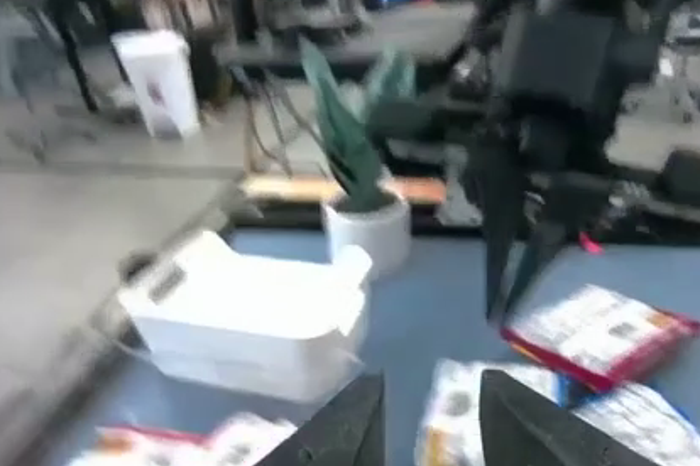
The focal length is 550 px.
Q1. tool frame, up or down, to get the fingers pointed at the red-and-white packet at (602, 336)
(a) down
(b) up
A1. (a)

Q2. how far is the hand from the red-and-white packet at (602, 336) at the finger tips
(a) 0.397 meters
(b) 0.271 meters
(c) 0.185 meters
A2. (a)

